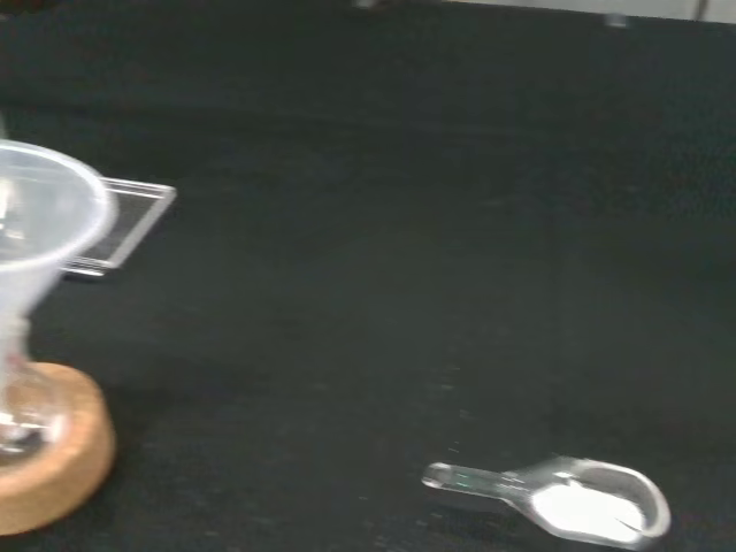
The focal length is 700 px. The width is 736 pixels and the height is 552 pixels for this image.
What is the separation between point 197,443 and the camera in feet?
1.18

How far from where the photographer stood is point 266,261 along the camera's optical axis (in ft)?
1.54

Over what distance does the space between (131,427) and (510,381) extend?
0.668 ft

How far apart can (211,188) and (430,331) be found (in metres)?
0.22

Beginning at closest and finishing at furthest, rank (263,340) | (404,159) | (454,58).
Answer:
(263,340) < (404,159) < (454,58)

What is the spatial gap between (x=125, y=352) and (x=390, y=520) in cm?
18.3

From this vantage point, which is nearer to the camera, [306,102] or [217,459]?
[217,459]

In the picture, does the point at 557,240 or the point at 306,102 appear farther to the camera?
the point at 306,102

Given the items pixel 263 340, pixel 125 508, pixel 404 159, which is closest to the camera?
pixel 125 508

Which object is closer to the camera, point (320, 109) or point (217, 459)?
point (217, 459)

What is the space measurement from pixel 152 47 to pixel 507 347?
1.706ft

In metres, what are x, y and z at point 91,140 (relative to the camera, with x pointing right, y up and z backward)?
(-0.232, 0.113, -0.587)

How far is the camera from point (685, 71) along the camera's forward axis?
0.71 metres

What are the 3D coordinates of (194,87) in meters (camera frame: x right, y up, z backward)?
(-0.165, 0.178, -0.663)

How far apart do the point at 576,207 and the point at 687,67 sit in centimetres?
30.4

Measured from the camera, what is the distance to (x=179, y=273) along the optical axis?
1.510 ft

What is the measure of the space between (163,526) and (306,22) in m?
0.62

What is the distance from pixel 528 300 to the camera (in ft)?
1.45

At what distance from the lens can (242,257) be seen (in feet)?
1.55

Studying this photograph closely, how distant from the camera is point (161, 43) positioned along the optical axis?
0.74 metres

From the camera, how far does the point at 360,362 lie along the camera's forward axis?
401 mm

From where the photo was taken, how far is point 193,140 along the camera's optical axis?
0.59 meters

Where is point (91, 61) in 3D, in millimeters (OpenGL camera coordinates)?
(-276, 214, -701)
